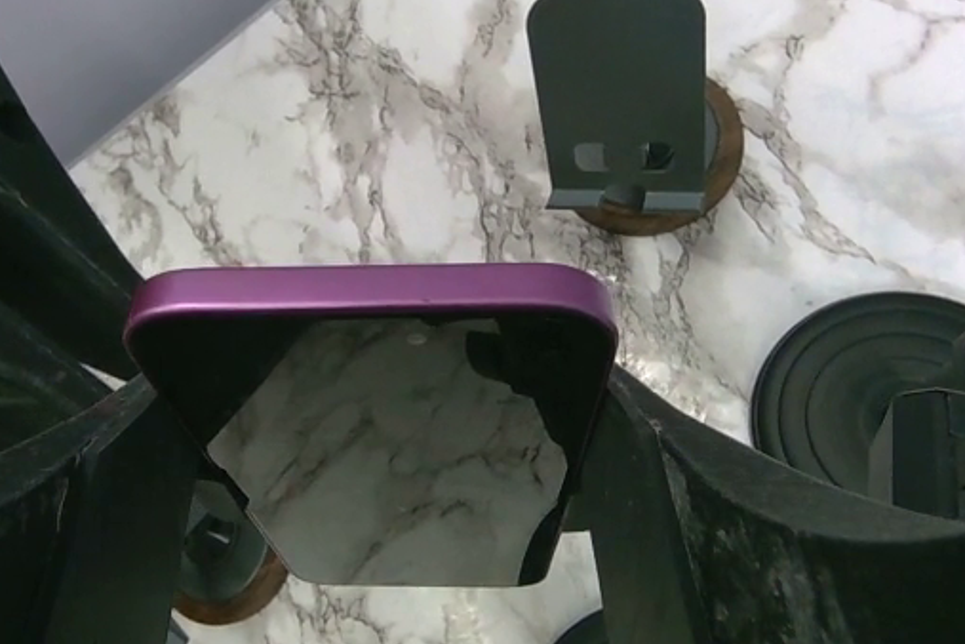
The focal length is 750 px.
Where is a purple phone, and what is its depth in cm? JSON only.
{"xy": [398, 414], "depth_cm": 12.0}
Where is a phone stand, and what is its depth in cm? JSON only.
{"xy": [642, 138], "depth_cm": 31.5}
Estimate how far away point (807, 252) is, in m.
0.336
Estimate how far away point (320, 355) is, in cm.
10.7
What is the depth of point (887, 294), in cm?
30.7
